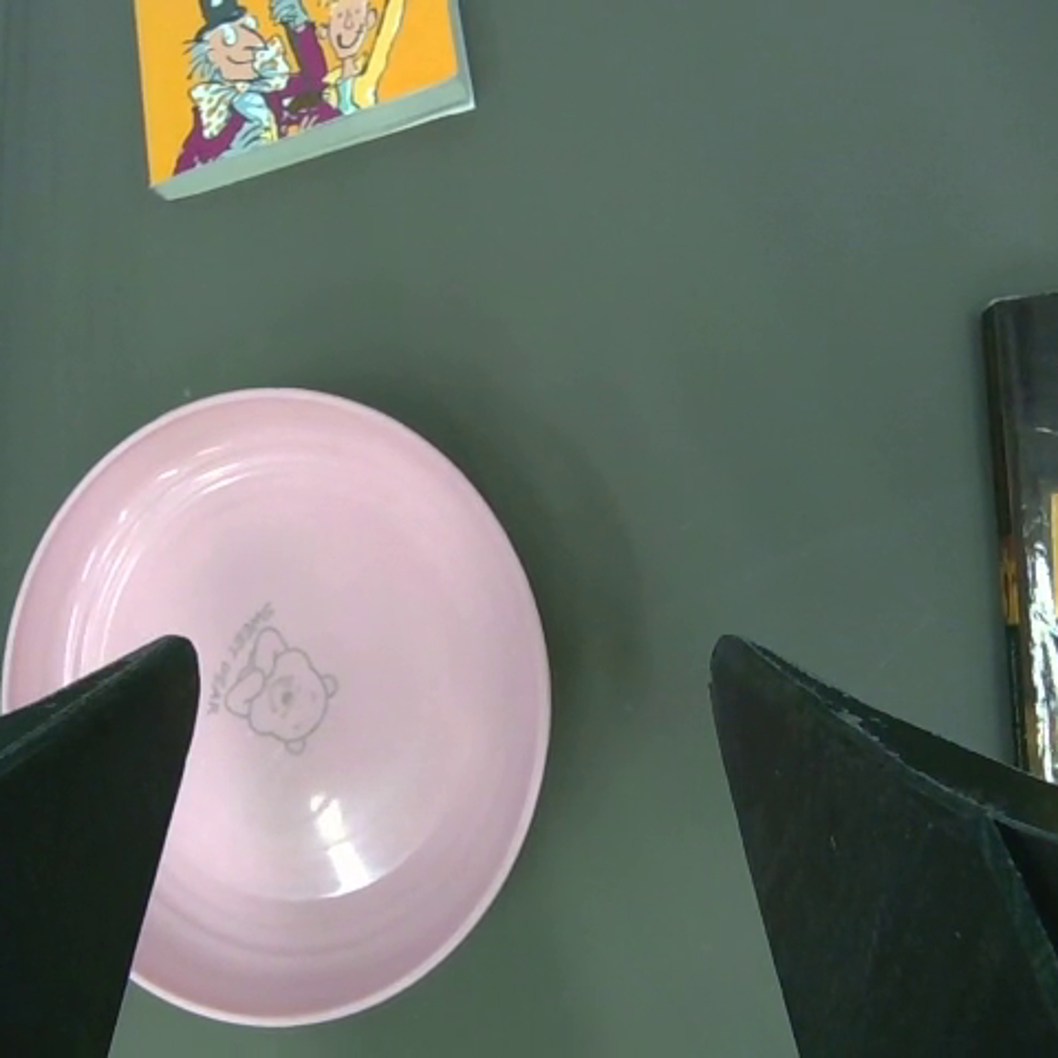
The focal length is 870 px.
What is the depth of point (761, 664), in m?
0.127
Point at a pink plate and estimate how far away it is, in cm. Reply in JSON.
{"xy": [281, 527], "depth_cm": 30.1}
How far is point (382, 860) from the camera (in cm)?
27.8
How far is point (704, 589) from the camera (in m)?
0.273
